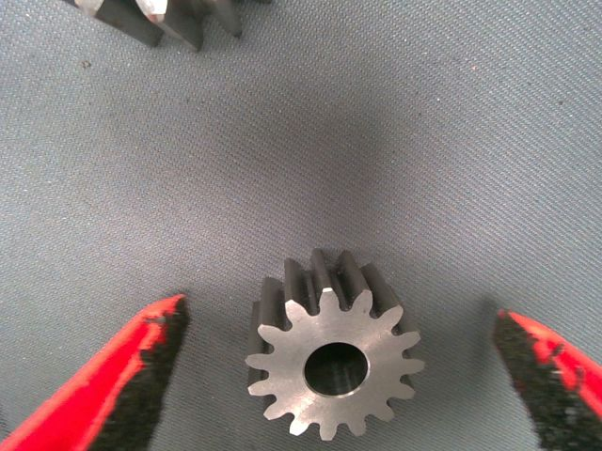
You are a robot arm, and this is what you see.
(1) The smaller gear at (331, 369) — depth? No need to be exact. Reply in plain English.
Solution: From the lens, the smaller gear at (331, 369) is about 9 centimetres away.
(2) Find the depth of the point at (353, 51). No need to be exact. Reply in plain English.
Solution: Along the camera's viewing axis, the point at (353, 51) is 9 centimetres out.
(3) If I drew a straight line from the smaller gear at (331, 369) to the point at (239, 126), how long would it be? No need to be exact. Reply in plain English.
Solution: The Euclidean distance from the smaller gear at (331, 369) to the point at (239, 126) measures 6 centimetres.
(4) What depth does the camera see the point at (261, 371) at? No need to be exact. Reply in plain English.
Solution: The point at (261, 371) appears at a camera distance of 9 centimetres.
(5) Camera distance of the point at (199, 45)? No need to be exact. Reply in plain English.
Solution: The estimated depth of the point at (199, 45) from the camera is 8 centimetres.
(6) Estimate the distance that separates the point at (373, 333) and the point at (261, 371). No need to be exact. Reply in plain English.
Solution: The direct distance between the point at (373, 333) and the point at (261, 371) works out to 3 centimetres.
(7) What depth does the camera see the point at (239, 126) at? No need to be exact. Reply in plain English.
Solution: The distance from the camera to the point at (239, 126) is 9 centimetres.
